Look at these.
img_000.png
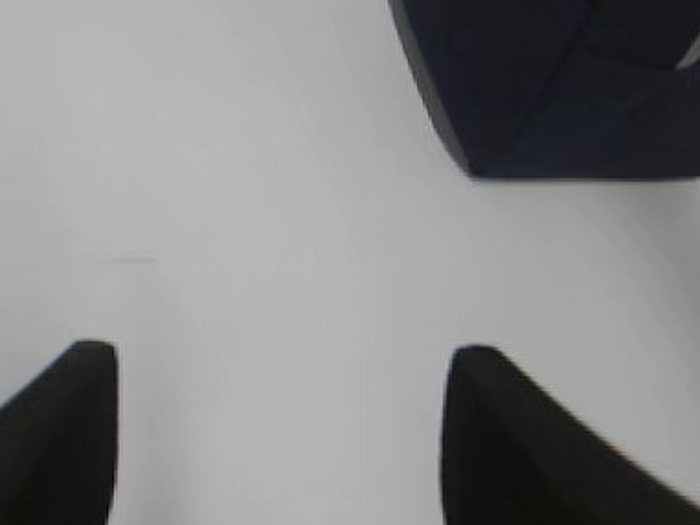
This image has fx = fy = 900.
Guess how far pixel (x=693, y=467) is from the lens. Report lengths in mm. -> 405 mm.
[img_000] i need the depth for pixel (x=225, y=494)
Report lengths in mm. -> 362 mm.
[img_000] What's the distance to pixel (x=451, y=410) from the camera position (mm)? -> 120 mm.
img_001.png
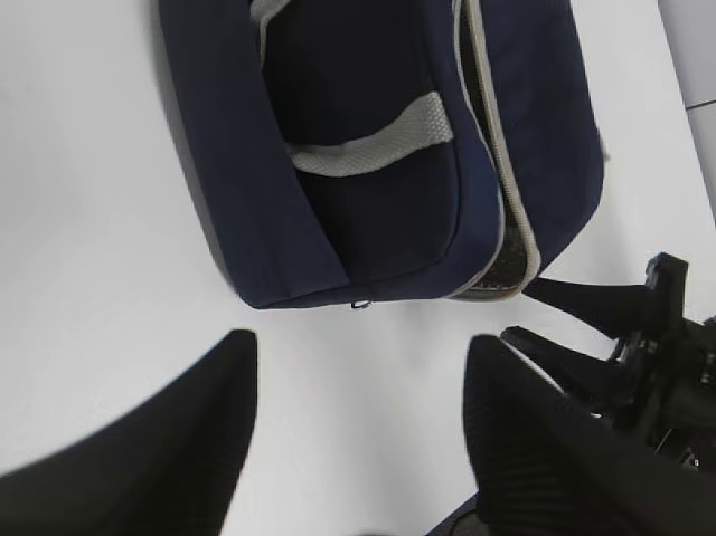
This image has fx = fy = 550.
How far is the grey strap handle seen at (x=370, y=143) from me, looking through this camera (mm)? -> 256 mm.
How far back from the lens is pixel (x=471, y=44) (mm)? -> 291 mm.
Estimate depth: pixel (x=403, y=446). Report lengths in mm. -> 455 mm.
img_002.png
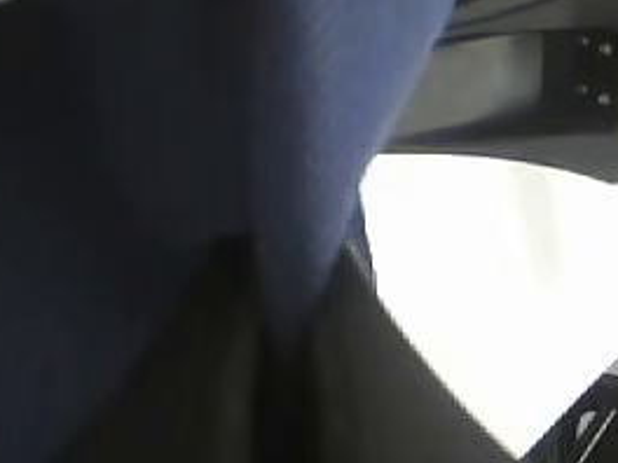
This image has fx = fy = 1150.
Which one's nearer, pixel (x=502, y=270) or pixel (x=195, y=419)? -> Pixel (x=195, y=419).
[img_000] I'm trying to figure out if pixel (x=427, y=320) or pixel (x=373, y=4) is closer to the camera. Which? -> Pixel (x=427, y=320).
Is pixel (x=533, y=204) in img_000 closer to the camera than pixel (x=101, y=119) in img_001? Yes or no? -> No.
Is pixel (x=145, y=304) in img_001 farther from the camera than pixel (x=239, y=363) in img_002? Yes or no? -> Yes.
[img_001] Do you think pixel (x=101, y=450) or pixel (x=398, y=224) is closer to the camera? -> Pixel (x=101, y=450).
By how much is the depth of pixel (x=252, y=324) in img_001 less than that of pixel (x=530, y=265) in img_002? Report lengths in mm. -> 222 mm.
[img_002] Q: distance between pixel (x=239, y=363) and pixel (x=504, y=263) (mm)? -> 512 mm.
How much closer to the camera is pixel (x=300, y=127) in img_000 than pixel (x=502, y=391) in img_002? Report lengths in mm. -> 121 mm.
